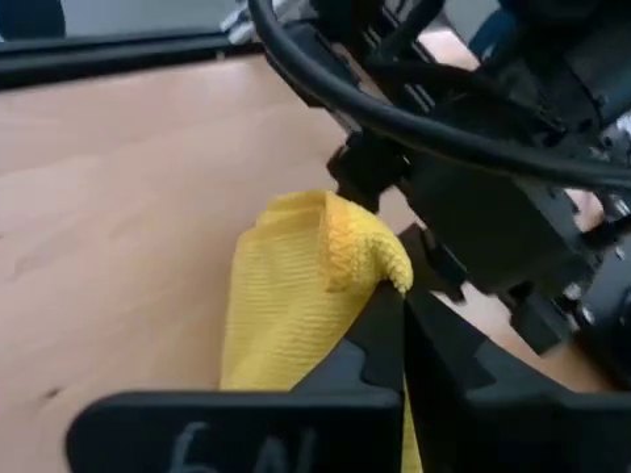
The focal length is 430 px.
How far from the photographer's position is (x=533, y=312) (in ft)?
0.585

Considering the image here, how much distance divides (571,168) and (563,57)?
80mm

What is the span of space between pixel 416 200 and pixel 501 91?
0.047m

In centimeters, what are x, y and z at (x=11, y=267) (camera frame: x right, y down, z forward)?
(-12.2, 1.2, 18.3)

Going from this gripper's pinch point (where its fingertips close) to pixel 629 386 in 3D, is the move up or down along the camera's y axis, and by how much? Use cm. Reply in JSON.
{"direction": "down", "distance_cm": 9.2}

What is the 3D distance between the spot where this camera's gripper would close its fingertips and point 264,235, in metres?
0.065

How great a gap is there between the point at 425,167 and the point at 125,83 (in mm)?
197

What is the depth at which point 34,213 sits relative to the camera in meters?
0.197

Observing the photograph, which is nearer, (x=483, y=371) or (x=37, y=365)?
(x=483, y=371)

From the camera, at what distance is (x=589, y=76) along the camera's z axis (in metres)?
0.140

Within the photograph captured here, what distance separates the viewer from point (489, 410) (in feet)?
0.156

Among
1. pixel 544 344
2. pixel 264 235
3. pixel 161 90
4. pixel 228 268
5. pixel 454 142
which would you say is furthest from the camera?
pixel 161 90

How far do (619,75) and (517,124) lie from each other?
44 mm

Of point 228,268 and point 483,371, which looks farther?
point 228,268

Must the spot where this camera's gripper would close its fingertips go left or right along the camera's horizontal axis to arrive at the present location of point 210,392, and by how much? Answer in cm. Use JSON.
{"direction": "left", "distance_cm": 3.0}

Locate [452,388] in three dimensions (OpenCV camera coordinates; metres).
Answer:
(0.020, 0.022, 0.059)

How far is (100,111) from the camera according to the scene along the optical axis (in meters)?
0.237

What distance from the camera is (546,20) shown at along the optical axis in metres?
0.139

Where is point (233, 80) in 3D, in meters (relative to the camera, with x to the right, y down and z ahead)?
(-0.054, -0.104, 0.291)

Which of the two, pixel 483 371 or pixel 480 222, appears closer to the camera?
pixel 483 371

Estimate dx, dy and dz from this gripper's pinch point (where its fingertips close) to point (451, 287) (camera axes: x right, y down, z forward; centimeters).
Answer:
(4.1, 0.4, 8.0)

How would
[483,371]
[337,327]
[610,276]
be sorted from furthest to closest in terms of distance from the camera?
[610,276] → [337,327] → [483,371]

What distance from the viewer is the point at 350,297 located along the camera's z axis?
110 mm

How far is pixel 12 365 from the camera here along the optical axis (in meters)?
0.167

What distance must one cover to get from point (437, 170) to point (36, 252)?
168 mm

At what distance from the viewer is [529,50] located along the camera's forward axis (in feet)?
0.476

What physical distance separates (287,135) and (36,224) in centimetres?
15.0
